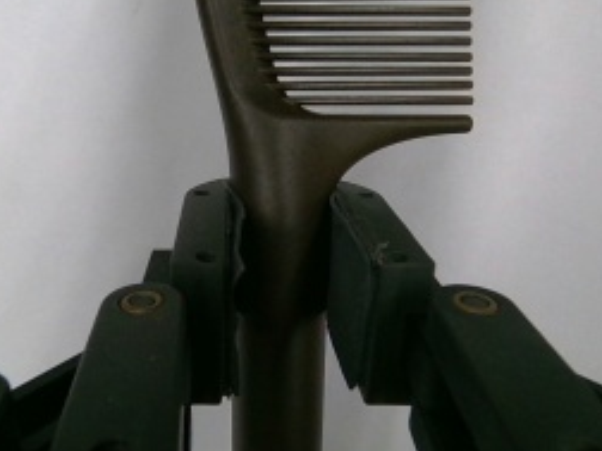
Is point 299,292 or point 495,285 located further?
point 495,285

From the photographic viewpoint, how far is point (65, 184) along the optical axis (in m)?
0.151

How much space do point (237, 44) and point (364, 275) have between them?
44mm

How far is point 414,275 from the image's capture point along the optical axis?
7.6 centimetres

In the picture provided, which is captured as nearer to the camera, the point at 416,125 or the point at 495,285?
the point at 416,125

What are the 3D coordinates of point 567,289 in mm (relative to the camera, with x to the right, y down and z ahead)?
(74, 18, 153)

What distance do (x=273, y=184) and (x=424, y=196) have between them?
73 mm

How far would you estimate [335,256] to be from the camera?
0.094m

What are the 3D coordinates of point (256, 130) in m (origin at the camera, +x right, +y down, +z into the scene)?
(-0.008, -0.017, 0.090)

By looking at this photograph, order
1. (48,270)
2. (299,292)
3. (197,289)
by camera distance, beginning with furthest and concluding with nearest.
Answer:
1. (48,270)
2. (299,292)
3. (197,289)

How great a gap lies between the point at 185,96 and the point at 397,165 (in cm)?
6.6

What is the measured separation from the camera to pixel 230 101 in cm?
9.0

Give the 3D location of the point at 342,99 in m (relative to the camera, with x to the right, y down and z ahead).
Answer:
(0.007, -0.022, 0.093)

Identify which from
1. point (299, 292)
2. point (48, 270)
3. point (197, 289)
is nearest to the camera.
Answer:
point (197, 289)

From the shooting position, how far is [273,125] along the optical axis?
89 millimetres

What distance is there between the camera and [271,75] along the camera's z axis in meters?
0.090

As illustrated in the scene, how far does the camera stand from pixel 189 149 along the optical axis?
153 mm

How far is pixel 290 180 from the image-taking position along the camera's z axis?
9.3 centimetres

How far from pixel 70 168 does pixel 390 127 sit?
104 mm

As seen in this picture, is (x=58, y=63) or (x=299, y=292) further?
(x=58, y=63)

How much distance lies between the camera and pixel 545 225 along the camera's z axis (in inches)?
6.07

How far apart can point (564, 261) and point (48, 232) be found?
150 millimetres

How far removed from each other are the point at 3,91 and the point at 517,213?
158 millimetres
